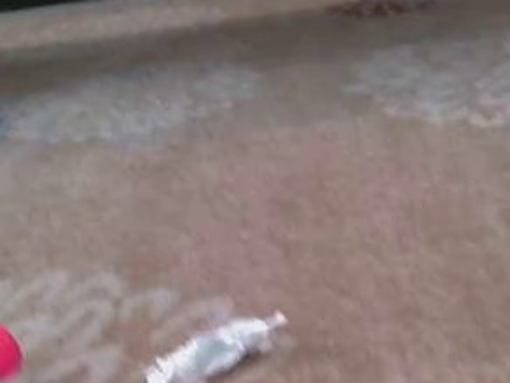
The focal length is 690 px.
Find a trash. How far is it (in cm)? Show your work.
Pixel: (177, 375)
Endpoints: (204, 332), (226, 370)
Apparent size = √((226 − 204)² + (370 − 332)²) = 44 px
True size ≈ 2.3 cm
Distance from the camera = focal length × true size / apparent size = 690 × 2.3 / 44 = 36.1 cm
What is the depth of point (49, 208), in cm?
57.9
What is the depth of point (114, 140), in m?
0.717
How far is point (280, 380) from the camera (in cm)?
34.6
